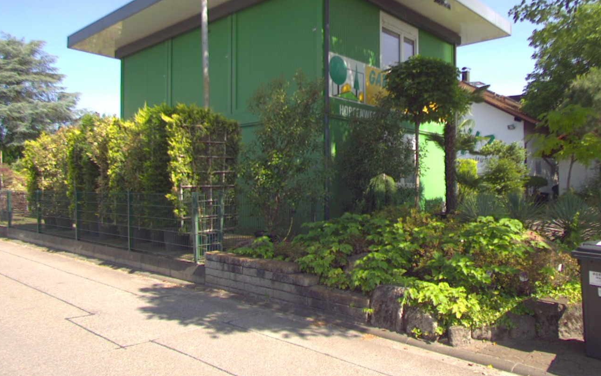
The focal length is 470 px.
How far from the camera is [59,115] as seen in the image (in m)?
55.7

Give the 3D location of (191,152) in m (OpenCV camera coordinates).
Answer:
(-1.79, -0.57, 7.74)

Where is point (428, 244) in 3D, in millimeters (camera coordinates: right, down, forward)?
(1581, 674, 5741)

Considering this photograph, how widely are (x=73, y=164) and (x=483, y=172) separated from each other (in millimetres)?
10544

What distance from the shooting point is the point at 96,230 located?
10.2 metres

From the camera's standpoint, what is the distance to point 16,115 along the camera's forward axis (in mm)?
48783

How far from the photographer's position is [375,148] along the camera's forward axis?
891 centimetres

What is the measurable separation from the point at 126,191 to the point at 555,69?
24.1m

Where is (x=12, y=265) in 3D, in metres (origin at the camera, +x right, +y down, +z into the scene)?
(-5.51, 1.43, 9.24)

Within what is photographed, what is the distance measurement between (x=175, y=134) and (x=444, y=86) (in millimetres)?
5631

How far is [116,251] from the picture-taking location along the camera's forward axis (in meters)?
9.18

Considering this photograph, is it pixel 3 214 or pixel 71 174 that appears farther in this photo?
pixel 3 214

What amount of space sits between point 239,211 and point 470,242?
4284 millimetres

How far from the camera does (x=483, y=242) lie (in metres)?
5.48

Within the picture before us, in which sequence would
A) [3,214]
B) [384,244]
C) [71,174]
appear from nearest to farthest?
[384,244]
[71,174]
[3,214]

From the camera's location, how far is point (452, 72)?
9481mm

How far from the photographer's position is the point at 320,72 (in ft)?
31.4

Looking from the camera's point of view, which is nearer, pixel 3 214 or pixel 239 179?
pixel 239 179

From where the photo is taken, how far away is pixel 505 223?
19.4 ft

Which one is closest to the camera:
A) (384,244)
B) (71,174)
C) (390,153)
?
(384,244)

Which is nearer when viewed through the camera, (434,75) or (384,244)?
(384,244)

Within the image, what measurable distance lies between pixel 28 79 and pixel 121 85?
43033 mm

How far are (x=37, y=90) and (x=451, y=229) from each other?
57.9 metres
